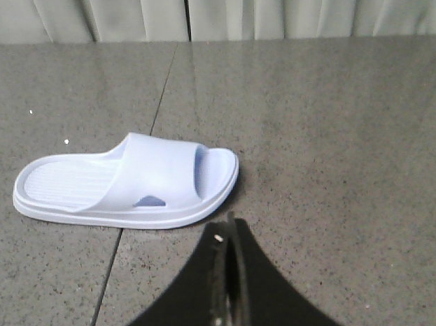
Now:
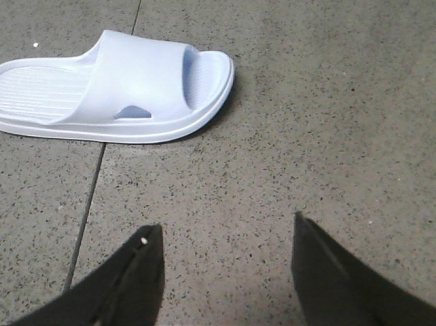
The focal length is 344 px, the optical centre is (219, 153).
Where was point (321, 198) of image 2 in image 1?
[320, 283]
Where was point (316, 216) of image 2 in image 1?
[316, 300]
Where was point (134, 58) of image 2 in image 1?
[153, 154]
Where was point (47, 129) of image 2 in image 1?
[72, 216]
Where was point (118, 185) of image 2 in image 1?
[132, 268]
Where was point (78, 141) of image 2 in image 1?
[98, 227]
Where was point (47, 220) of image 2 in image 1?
[65, 302]
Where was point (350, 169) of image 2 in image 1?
[346, 255]
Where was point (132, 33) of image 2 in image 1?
[151, 132]
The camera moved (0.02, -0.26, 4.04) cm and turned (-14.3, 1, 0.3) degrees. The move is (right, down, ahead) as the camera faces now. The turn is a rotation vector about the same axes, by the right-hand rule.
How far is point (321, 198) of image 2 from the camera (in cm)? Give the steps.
In image 1: (320, 283)
Lens distortion: small
Corrected for the turn = (320, 283) rotated by (14.3, -1, -0.3) degrees = (308, 191)
Parallax in x = 308 - 321 = -13 px
Pixels from centre = 308 - 219 = 89 px
Depth = (focal length * move right - pixels from centre * move ahead) / parallax = (344 * 0.02 - 89 * 4.04) / (-13) = (6.88 - 359.56) / (-13) = -352.68 / (-13) = 27.1 cm
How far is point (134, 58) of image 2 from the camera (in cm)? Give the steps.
In image 1: (153, 154)
Lens distortion: small
Corrected for the turn = (153, 154) rotated by (14.3, -1, -0.3) degrees = (144, 67)
Parallax in x = 144 - 134 = 10 px
Pixels from centre = 144 - 219 = -75 px
Depth = (focal length * move right - pixels from centre * move ahead) / parallax = (344 * 0.02 - (-75) * 4.04) / 10 = (6.88 - (-303)) / 10 = 309.88 / 10 = 31.0 cm
